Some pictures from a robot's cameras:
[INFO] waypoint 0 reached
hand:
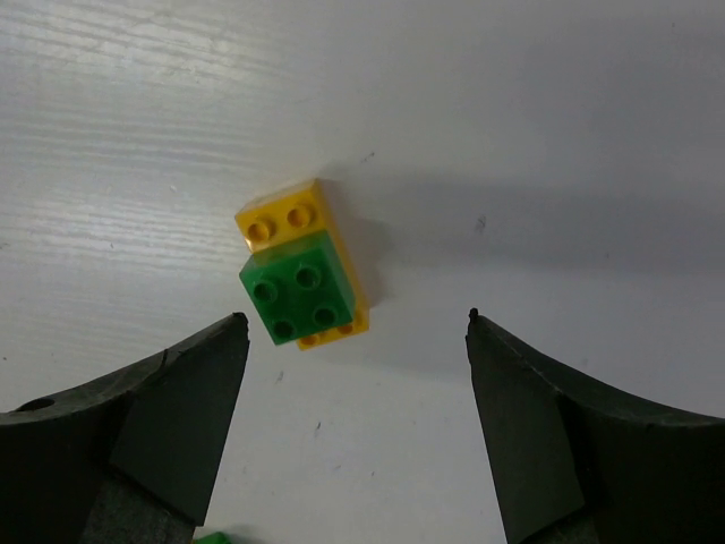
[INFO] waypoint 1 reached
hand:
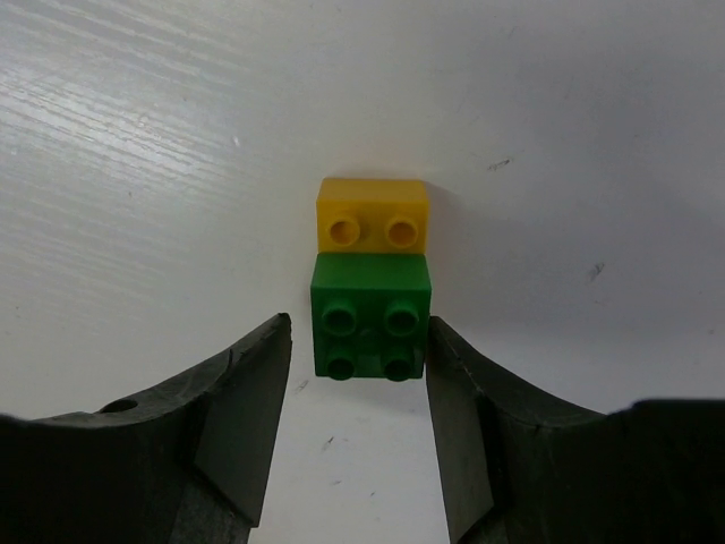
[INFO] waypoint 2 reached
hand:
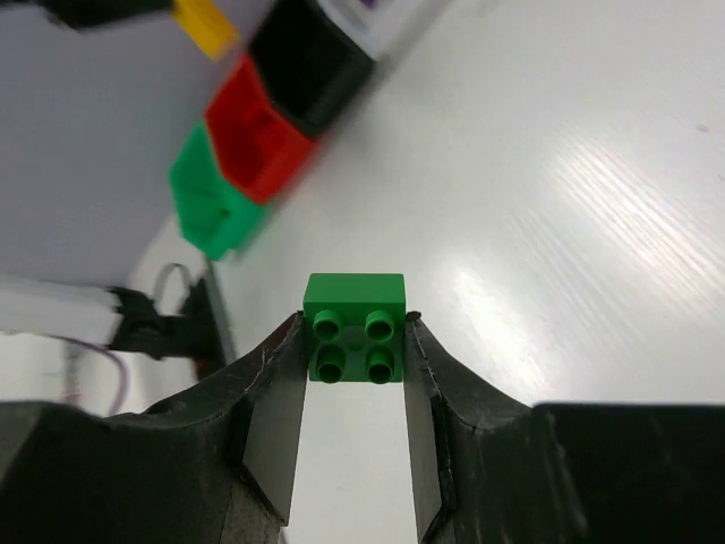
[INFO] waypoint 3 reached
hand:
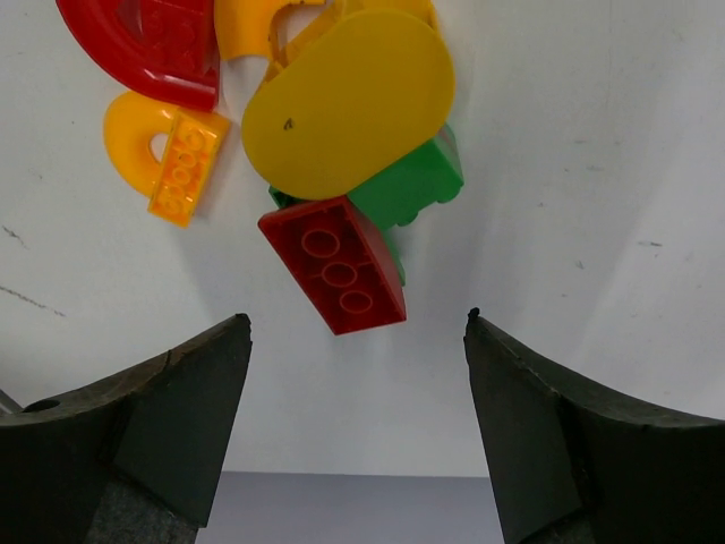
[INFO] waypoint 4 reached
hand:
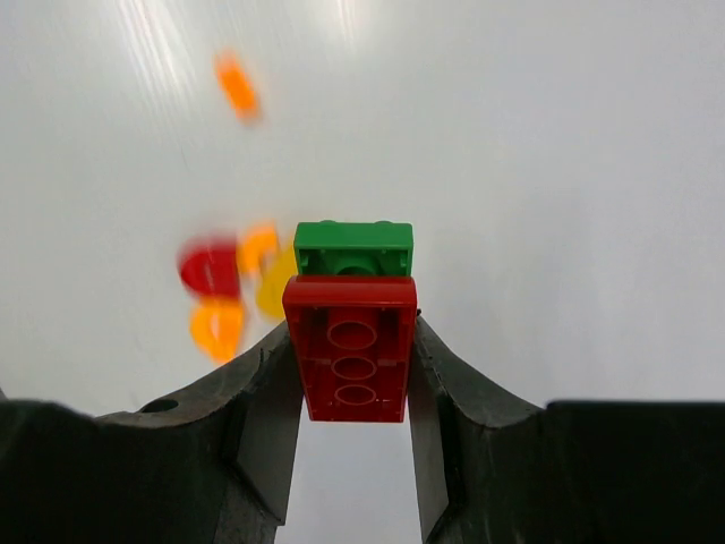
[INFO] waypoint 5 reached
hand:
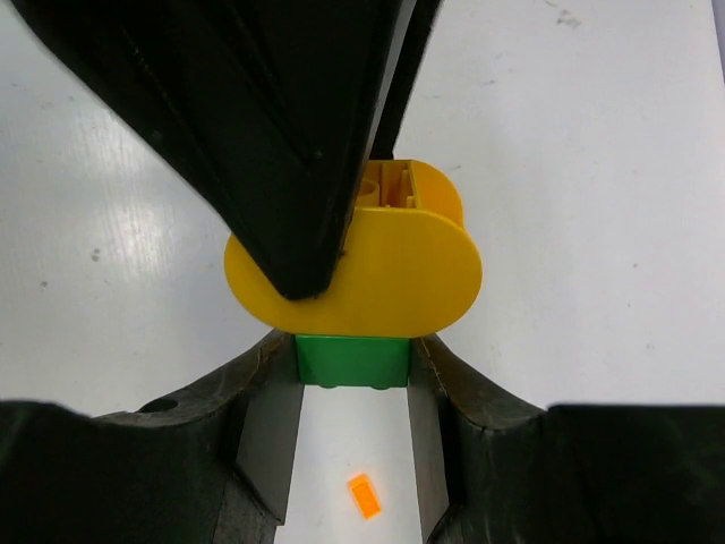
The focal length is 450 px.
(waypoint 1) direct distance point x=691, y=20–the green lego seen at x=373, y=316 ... 114 millimetres.
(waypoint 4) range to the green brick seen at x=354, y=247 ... 117 millimetres.
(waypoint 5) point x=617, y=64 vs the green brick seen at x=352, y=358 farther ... Point x=617, y=64.
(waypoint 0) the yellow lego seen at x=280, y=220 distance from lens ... 164 millimetres.
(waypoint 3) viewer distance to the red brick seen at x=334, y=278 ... 164 millimetres.
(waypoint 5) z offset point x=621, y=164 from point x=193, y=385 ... 341 millimetres.
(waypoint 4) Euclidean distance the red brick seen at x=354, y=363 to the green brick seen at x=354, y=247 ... 38 millimetres.
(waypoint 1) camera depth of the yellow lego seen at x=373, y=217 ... 125 millimetres.
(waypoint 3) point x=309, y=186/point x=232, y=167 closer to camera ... Point x=309, y=186.
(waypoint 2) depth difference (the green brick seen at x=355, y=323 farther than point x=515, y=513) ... 97 millimetres.
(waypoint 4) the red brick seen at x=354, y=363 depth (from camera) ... 134 millimetres.
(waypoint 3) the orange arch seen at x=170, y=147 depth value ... 151 millimetres.
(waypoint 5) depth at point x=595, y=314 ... 423 millimetres.
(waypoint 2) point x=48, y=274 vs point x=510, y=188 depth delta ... 462 millimetres.
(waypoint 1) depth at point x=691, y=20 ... 115 millimetres.
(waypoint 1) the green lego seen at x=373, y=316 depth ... 121 millimetres.
